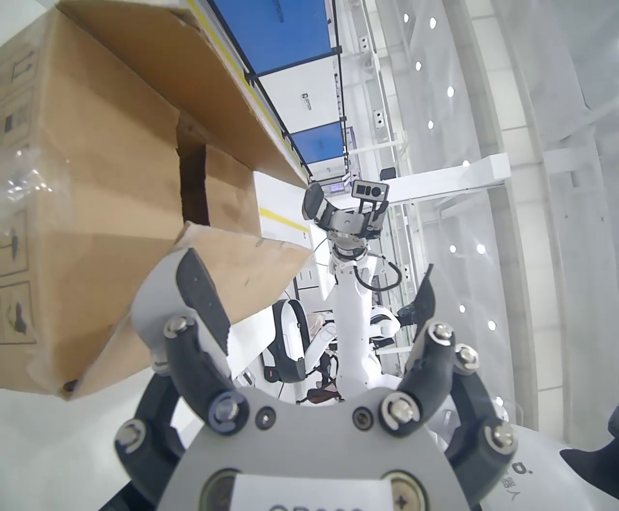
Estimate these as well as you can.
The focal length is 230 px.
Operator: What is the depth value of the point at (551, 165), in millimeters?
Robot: That's 3616mm.
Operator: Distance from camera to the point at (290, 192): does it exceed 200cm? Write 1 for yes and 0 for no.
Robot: 1
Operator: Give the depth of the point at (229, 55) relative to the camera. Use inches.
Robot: Somewhere near 87in.
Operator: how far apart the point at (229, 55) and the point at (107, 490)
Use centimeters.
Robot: Estimated: 306cm.
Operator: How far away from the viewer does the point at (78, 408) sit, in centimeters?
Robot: It's about 23cm away.
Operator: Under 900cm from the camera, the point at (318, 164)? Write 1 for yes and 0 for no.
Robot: 1
